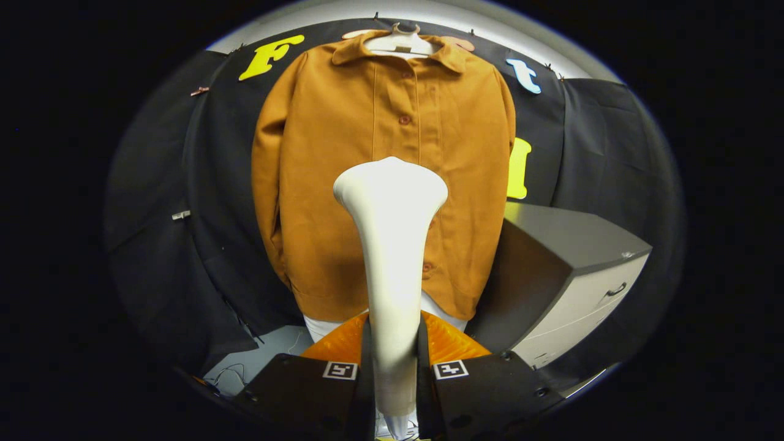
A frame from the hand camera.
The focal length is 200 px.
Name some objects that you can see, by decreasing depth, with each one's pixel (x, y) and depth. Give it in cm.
1. yellow letter: [516, 188], 74.8 cm
2. brown button jacket: [337, 107], 22.6 cm

